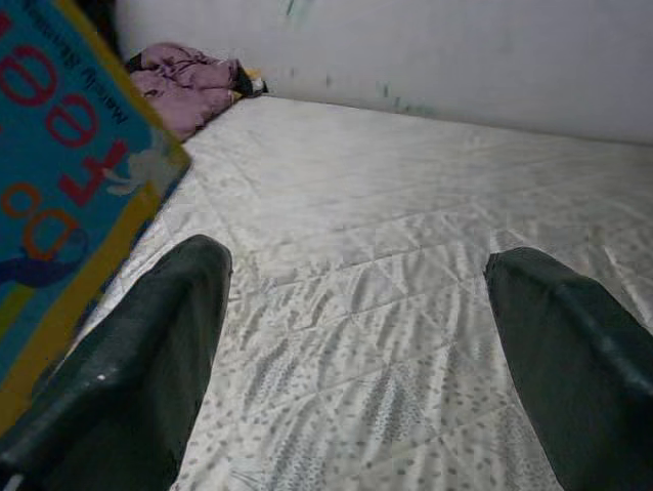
**Question:** Is it the surface at column 243, row 85 or the surface at column 474, row 134 that's farther from the camera?
**Answer:** surface at column 243, row 85

**Question:** Is it the surface at column 545, row 284 or the surface at column 492, row 293 that's farther from the camera?
**Answer:** surface at column 492, row 293

**Question:** Is it the surface at column 530, row 368 or the surface at column 251, row 448 that's farther from the camera?
**Answer:** surface at column 251, row 448

**Question:** Camera distance of the surface at column 401, row 176 in cm? Round it. Leave out the unit.
**Answer:** 93

